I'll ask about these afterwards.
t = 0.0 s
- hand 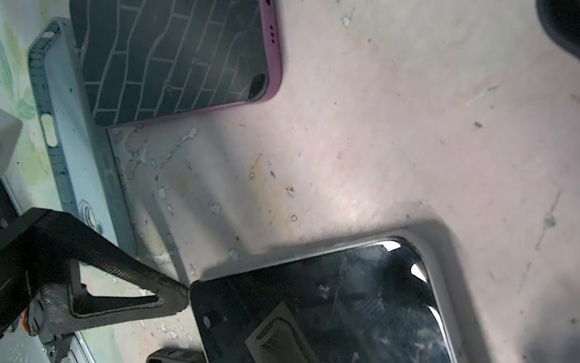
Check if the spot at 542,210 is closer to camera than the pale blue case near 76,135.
yes
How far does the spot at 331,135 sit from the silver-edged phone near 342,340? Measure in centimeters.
Best guess: 7.2 cm.
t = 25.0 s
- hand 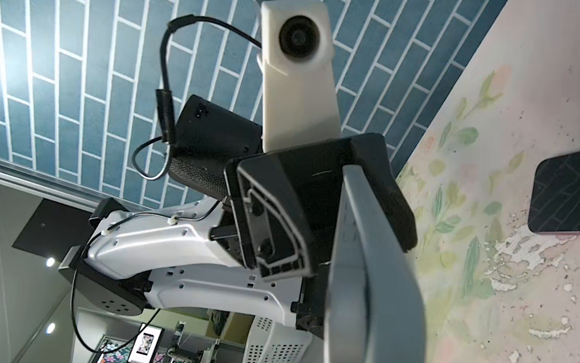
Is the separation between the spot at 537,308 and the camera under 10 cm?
no
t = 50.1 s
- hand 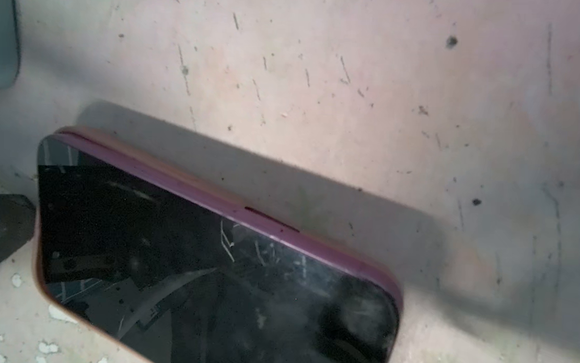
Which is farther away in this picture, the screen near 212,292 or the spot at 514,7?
Looks like the screen near 212,292.
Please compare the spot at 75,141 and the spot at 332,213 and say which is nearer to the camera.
It's the spot at 332,213.
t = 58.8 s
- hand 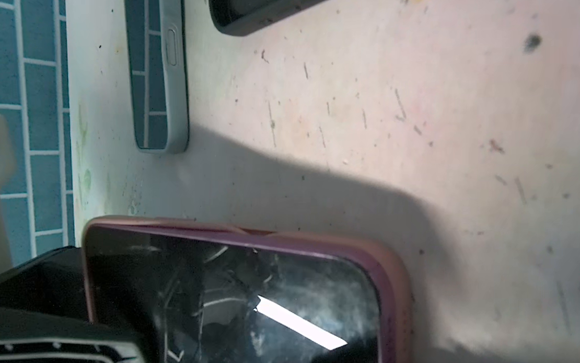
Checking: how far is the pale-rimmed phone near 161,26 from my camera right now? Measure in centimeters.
I'd say 20.4 cm.
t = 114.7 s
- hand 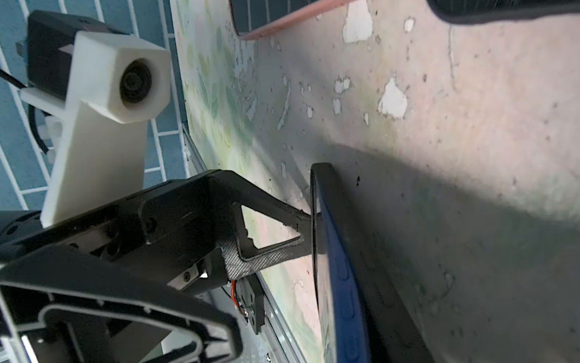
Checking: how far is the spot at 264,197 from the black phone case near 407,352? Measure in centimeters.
Approximately 15.1 cm.
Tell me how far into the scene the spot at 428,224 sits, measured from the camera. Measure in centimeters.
About 12.1 cm.
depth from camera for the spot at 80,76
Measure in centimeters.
Roughly 15.5 cm.
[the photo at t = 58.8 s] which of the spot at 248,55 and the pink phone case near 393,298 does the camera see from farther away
The spot at 248,55 is the more distant one.
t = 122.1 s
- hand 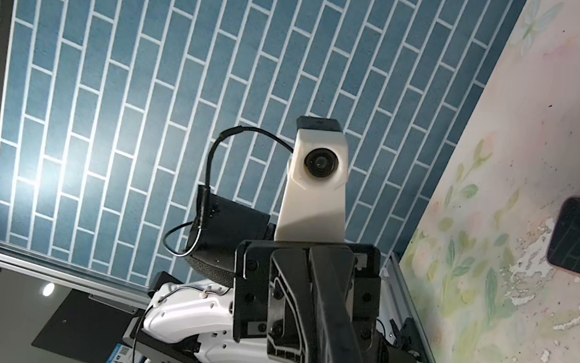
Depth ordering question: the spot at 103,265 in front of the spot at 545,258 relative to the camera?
no
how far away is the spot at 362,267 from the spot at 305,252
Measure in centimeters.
Roughly 4.9 cm.
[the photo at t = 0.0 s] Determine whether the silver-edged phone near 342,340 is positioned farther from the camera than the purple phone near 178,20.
no
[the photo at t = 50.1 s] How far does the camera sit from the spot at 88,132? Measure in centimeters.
16.4 cm from the camera.
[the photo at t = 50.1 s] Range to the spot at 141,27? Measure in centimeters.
It's about 14.8 cm away.
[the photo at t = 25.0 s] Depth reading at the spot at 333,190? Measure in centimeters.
18.6 cm or so.
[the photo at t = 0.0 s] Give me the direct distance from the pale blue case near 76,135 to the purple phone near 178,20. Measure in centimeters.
15.4 cm
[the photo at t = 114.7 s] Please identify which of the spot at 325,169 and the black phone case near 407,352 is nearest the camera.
The black phone case near 407,352 sits closer.
